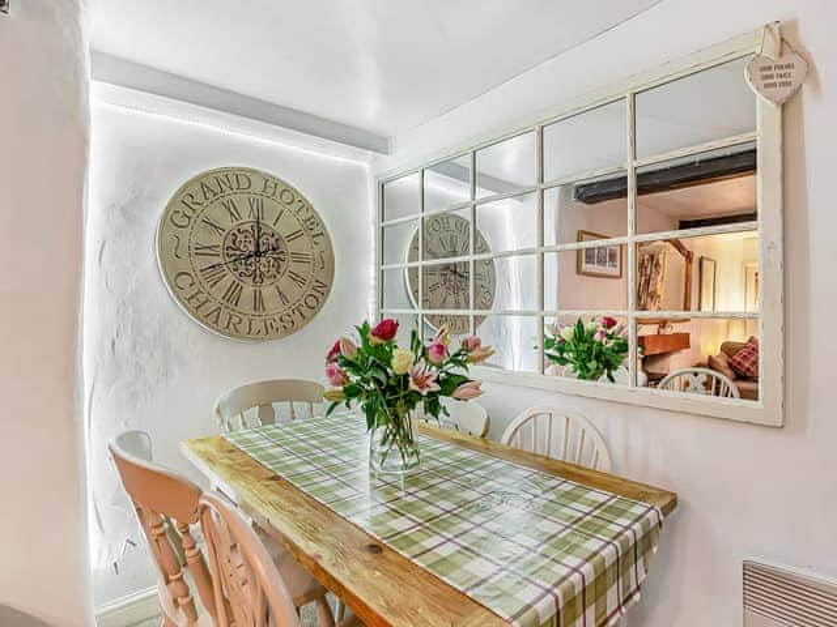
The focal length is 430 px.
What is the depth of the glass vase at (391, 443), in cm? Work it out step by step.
Opposite edges: (400, 414), (400, 475)
Physical size ≈ 18.7 cm
Apparent size = 475 - 414 = 61 px
Distance = focal length * physical size / apparent size = 430 * 18.7 / 61 = 131.8 cm
